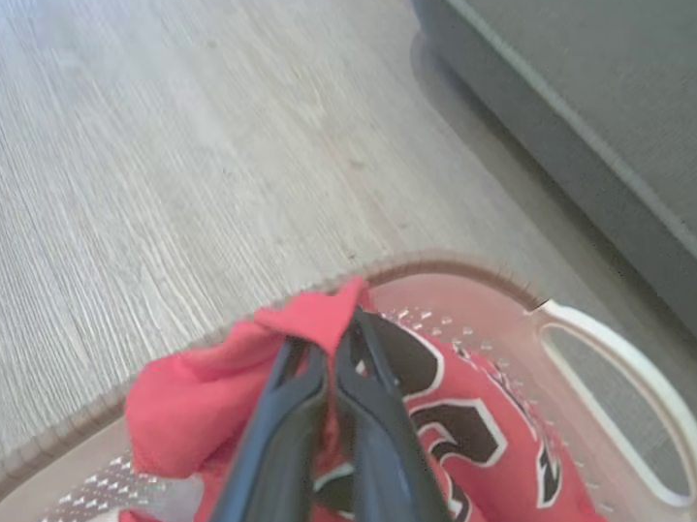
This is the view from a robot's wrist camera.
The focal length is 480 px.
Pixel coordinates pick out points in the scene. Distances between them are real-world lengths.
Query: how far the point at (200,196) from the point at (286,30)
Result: 9.0 in
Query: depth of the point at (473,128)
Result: 19.2 in
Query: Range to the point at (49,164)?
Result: 15.6 in
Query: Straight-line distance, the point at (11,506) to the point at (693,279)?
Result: 15.7 in
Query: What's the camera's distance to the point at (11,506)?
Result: 6.6 in
